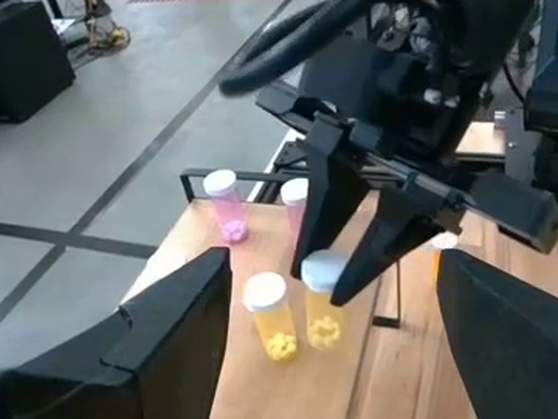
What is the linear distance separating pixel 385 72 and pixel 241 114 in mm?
2433

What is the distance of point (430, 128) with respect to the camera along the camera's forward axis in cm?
24.0

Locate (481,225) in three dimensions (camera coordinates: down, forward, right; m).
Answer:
(0.019, 0.589, 0.241)

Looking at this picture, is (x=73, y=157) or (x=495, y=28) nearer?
(x=495, y=28)

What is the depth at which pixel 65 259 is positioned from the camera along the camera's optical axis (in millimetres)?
1973

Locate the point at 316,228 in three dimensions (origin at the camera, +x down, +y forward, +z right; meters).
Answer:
(0.010, 0.267, 0.020)

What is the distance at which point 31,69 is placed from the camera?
9.712 feet

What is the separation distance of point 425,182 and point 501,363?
0.538ft

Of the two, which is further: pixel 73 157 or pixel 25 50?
pixel 25 50

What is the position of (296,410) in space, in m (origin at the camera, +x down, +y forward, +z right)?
(0.119, 0.303, 0.011)

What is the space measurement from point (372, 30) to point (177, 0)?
4.42 m

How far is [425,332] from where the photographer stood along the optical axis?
49.6cm

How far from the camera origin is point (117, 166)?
242.8 centimetres

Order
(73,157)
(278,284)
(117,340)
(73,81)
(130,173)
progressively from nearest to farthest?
(117,340) < (278,284) < (130,173) < (73,157) < (73,81)

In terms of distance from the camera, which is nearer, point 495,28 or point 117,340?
point 117,340

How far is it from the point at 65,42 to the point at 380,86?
3.89m

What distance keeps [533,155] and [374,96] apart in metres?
0.49

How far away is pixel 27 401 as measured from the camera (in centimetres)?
3.7

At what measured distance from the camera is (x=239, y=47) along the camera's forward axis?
128.69 inches

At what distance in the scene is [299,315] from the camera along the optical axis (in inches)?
14.20

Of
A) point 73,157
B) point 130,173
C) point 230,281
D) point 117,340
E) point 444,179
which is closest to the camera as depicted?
point 117,340

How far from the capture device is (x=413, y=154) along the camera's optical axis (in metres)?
0.25

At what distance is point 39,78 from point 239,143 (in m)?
1.47
